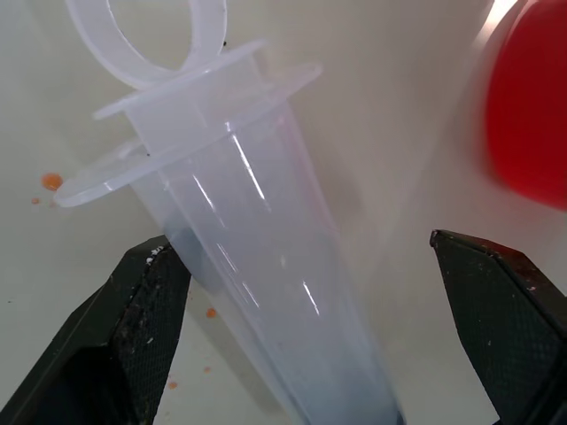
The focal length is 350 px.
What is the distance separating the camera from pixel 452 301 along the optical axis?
0.302 ft

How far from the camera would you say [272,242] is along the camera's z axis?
0.270ft

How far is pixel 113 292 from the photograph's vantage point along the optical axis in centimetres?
6.4

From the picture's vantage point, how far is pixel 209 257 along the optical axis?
3.19 inches

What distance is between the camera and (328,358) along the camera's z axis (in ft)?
0.319

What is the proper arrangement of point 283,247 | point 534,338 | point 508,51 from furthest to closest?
point 508,51 > point 283,247 > point 534,338

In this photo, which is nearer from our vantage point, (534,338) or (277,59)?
(534,338)

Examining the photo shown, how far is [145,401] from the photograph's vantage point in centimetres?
6.5

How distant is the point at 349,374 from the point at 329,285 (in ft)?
0.099

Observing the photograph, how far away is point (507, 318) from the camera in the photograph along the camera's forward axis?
0.070m

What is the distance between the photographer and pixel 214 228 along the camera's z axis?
0.255 ft

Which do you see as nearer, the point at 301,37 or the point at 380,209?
the point at 301,37

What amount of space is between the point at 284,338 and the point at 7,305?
0.083 metres

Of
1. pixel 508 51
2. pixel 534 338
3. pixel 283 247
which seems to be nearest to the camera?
pixel 534 338

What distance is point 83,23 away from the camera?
83mm

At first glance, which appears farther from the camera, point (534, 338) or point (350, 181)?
point (350, 181)

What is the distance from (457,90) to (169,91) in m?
0.101

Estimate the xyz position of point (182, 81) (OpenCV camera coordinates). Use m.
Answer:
(-0.022, -0.028, 0.074)

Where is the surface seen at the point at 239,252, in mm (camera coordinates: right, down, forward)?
(-10, 9, 81)

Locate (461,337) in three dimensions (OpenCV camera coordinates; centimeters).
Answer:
(4.5, 3.1, 8.7)

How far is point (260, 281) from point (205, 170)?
30 mm

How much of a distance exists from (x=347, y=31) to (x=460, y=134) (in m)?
0.059
